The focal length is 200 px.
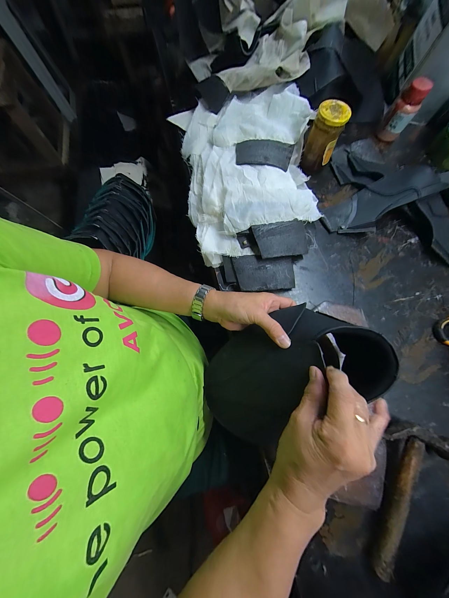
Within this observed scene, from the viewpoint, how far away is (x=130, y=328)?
0.240 meters

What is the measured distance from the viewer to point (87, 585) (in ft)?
0.440

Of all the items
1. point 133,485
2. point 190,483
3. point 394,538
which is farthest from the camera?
point 190,483

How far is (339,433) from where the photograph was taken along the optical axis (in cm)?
17.4

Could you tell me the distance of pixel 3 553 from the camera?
0.359 ft

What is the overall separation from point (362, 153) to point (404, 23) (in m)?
0.287

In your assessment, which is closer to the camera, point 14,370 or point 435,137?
point 14,370

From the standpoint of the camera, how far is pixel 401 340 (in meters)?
0.350

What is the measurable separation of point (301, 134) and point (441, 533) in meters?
0.666

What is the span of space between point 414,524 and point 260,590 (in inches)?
10.02

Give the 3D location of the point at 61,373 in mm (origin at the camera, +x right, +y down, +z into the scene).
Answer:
(-134, 61, 166)

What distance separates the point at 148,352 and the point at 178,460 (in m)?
0.131

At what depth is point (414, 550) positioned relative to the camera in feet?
0.872

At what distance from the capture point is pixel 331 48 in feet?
1.299

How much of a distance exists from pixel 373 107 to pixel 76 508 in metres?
0.864

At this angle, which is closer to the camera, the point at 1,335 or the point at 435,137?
the point at 1,335

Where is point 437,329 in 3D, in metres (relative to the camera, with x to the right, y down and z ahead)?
(0.366, 0.053, 0.347)

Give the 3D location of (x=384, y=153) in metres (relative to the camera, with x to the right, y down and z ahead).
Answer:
(0.378, -0.344, 0.477)

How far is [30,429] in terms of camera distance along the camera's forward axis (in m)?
0.135

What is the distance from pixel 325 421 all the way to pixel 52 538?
213 millimetres

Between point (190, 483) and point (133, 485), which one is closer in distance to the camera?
point (133, 485)

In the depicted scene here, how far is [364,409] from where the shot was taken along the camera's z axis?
7.66 inches

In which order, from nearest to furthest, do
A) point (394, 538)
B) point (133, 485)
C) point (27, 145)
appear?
point (133, 485)
point (394, 538)
point (27, 145)
